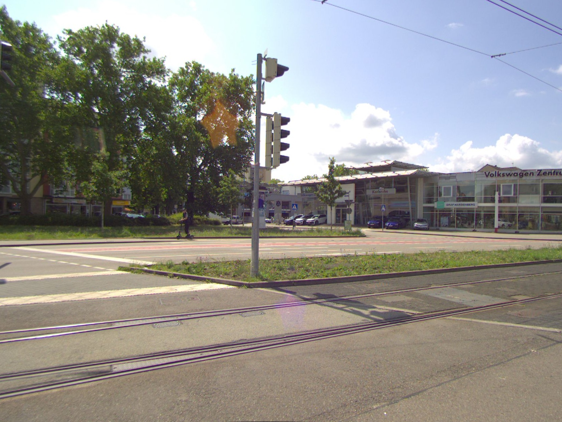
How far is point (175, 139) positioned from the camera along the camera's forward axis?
110ft

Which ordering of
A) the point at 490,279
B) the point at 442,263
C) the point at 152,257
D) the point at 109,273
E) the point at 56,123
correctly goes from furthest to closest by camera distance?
the point at 56,123
the point at 152,257
the point at 442,263
the point at 490,279
the point at 109,273

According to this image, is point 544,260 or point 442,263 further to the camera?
point 544,260

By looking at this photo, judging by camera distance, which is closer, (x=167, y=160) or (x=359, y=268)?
(x=359, y=268)

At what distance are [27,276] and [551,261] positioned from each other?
15.8 meters

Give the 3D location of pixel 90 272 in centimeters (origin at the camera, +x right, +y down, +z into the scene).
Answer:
(-473, 146, 842)

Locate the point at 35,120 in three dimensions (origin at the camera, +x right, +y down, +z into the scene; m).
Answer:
(-21.68, -7.71, 29.88)

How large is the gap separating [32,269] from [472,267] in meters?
12.1

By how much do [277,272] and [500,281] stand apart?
527cm

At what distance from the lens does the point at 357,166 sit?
205 ft

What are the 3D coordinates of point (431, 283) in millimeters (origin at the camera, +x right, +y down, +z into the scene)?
(3413, 1574, 7961)

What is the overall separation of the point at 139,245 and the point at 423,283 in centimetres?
1393

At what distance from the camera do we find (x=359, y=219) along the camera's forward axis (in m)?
55.2

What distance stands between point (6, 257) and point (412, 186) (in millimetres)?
47958

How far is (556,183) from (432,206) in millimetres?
15028

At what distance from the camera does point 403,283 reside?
7.84 meters

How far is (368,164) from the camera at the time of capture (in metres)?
59.9

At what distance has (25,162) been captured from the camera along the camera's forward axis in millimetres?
39205

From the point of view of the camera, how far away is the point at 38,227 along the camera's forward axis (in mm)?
30189

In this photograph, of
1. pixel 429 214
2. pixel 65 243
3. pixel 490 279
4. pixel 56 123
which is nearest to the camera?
pixel 490 279

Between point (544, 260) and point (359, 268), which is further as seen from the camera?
point (544, 260)

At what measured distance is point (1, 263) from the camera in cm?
1007

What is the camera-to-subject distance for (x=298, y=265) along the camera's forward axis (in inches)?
358
